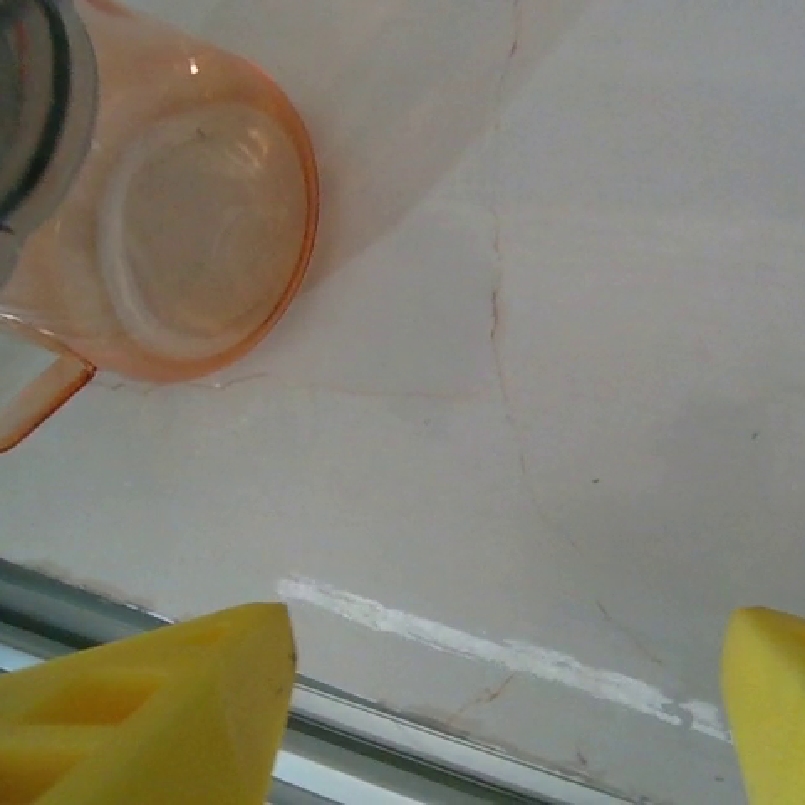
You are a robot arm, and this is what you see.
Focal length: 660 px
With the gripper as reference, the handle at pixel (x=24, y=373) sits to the left.
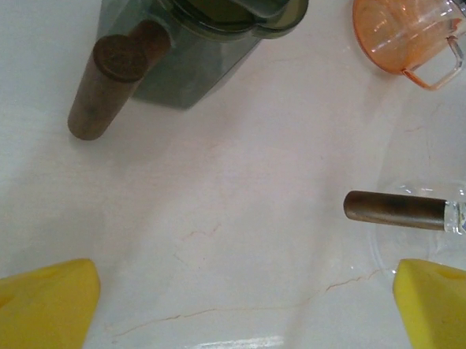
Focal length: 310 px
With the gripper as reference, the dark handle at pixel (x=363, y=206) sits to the right.
